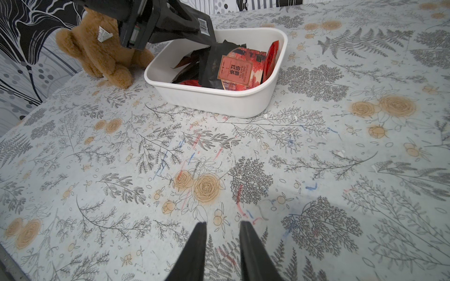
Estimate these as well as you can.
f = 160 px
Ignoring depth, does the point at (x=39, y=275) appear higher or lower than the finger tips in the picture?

lower

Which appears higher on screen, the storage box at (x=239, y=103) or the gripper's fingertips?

the storage box at (x=239, y=103)

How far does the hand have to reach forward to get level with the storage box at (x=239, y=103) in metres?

0.168 m

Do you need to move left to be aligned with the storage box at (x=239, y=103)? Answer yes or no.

no

